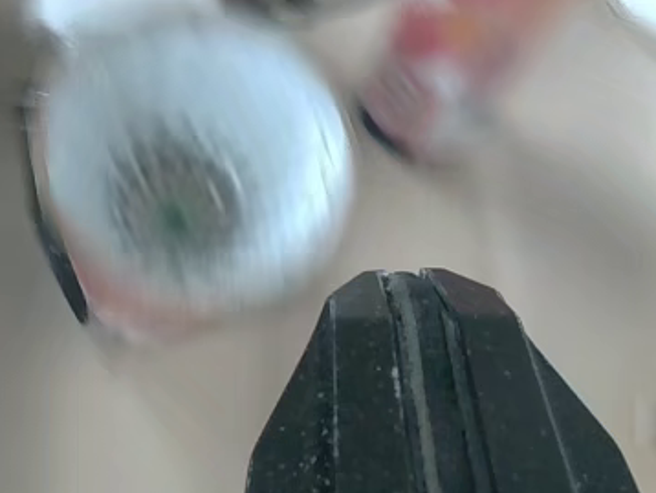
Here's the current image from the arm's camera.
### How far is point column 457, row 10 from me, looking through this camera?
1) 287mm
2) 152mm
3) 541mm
1

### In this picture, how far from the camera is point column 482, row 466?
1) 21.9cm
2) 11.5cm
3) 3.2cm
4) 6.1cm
4

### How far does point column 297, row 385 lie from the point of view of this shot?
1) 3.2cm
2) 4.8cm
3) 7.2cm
3

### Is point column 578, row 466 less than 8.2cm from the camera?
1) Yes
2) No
1

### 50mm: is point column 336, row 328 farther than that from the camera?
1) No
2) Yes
2

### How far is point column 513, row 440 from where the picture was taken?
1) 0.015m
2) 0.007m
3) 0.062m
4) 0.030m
3

